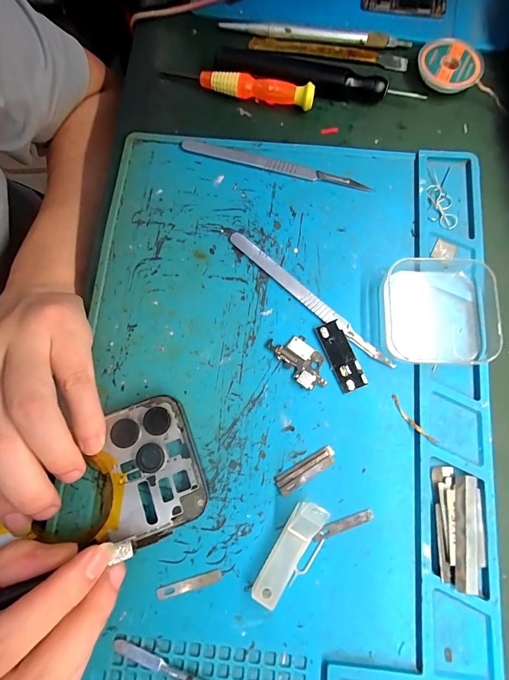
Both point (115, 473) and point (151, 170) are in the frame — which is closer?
point (115, 473)

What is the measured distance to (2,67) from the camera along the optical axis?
218mm

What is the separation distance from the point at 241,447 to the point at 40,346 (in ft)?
0.40

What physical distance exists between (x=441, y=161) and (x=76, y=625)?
1.081 feet

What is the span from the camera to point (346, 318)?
202 millimetres

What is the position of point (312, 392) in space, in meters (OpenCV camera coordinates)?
(0.035, 0.032, 0.194)

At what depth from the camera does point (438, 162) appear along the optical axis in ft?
0.72

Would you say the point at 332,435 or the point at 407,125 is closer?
the point at 332,435

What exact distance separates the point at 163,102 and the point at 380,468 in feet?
0.98

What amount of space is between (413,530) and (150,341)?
0.19 meters

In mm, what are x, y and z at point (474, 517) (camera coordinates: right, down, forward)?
(122, 98, 176)

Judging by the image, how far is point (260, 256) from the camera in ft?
0.69

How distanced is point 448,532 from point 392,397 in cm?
7.6

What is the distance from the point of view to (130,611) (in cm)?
17.3

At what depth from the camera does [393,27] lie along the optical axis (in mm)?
256

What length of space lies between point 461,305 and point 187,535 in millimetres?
213

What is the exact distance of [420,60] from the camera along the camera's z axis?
22.7cm

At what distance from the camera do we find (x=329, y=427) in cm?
19.0

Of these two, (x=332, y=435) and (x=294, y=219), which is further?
(x=294, y=219)

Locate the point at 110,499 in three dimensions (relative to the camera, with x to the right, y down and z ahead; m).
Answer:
(-0.081, 0.089, 0.179)

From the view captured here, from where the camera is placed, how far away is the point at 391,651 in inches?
6.57
